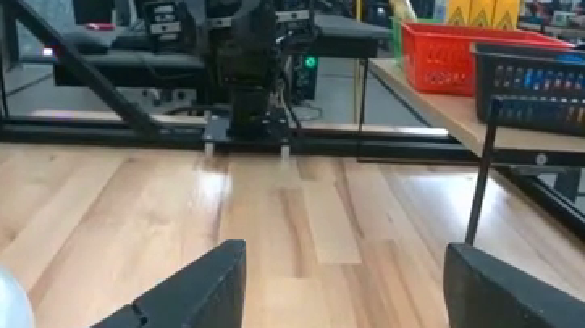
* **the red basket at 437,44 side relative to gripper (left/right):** Right
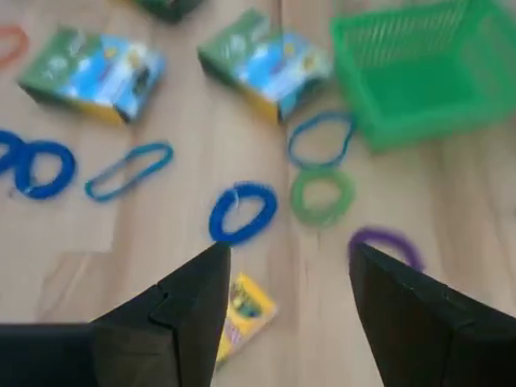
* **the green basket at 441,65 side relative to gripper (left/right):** Right
